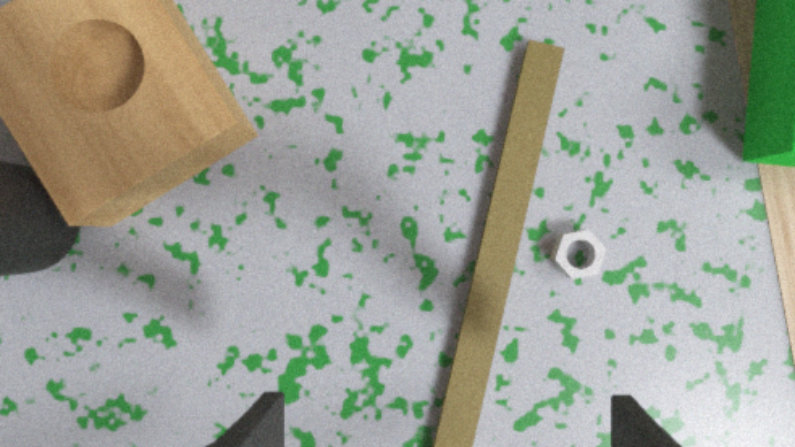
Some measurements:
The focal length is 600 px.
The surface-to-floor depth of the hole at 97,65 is 16 mm.
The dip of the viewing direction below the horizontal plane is 88 deg.
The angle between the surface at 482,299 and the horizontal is 0 deg.
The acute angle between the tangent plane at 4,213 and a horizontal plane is 90 deg.
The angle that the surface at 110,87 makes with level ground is 0 deg.
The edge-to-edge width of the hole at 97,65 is 30 mm.
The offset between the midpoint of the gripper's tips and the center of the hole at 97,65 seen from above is 152 mm.
